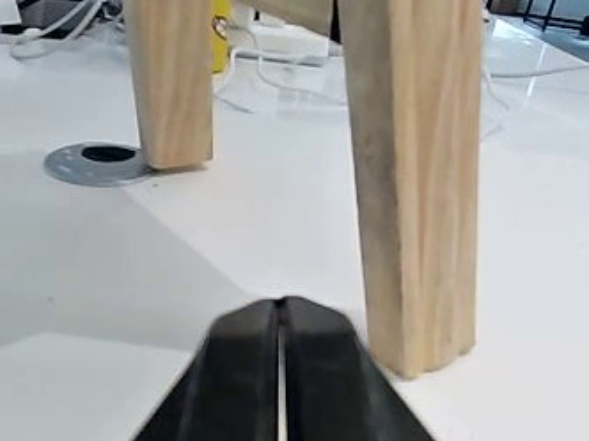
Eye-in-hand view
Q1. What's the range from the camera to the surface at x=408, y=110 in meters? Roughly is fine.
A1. approximately 0.14 m

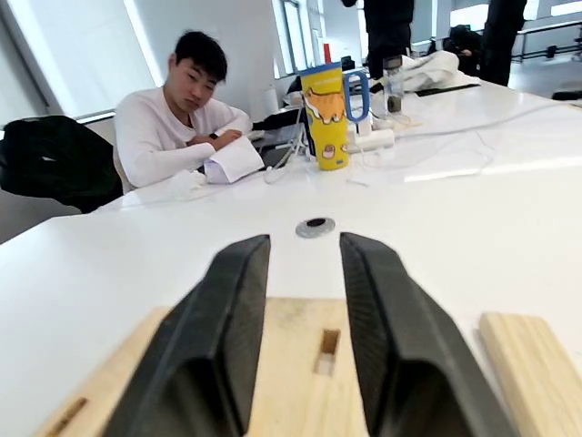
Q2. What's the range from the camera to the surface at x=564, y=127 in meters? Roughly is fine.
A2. approximately 0.53 m

